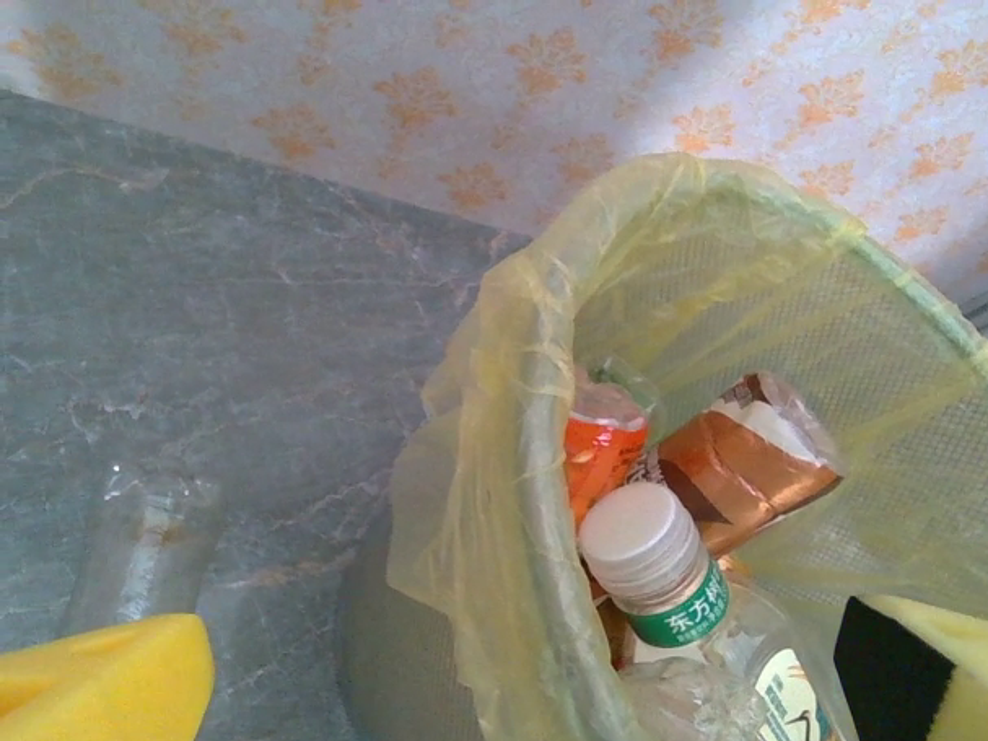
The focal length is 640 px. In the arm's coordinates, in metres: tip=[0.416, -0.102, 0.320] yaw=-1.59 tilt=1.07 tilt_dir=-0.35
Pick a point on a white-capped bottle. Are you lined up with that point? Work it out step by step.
White-capped bottle: at (642, 546)
Going straight down, the gripper lands at: (228, 723)
Error right in the image ≈ 0.092 m
Error up in the image ≈ 0.047 m
Image right, in the arm's axes = (cos(yaw), sin(yaw)) = (cos(-1.59), sin(-1.59)) = (-0.019, -1.000)
Image up, in the arm's axes = (-sin(yaw), cos(yaw)) = (1.000, -0.019)
Move = error right × image right + error up × image up = 0.092 × (-0.019, -1.000) + 0.047 × (1.000, -0.019) = (0.045, -0.093) m
Target = tip + move = (0.416, -0.102) + (0.045, -0.093) = (0.461, -0.195) m
Length of the move = √(0.045² + (-0.093)²) = 0.103 m
Lined up (within 0.02 m)? 0.103 ≥ 0.02, so no
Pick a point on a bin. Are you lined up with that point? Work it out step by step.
Bin: at (686, 267)
Going straight down, the gripper lands at: (228, 723)
Error right in the image ≈ 0.115 m
Error up in the image ≈ 0.164 m
Image right, in the arm's axes = (cos(yaw), sin(yaw)) = (cos(-1.59), sin(-1.59)) = (-0.019, -1.000)
Image up, in the arm's axes = (-sin(yaw), cos(yaw)) = (1.000, -0.019)
Move = error right × image right + error up × image up = 0.115 × (-0.019, -1.000) + 0.164 × (1.000, -0.019) = (0.162, -0.118) m
Target = tip + move = (0.416, -0.102) + (0.162, -0.118) = (0.578, -0.220) m
Length of the move = √(0.162² + (-0.118)²) = 0.200 m
Lined up (within 0.02 m)? 0.200 ≥ 0.02, so no
